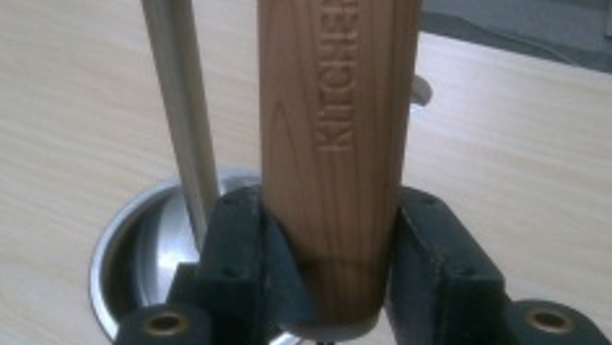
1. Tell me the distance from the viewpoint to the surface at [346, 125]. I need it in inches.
3.4
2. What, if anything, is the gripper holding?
A brown wooden handle
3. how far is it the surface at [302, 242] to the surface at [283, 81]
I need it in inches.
1.0
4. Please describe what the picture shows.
The picture shows a dark gripper grasping a wooden handle with raised or engraved lettering, with a round, shiny metal container and a slender rod-like object behind it on a pale wood-grain surface.
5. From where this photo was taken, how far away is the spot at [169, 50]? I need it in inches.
9.2
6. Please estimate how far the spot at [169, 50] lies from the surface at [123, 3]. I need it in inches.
13.1
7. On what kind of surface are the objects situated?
The objects are on a light-coloured surface with a wood-grain pattern.
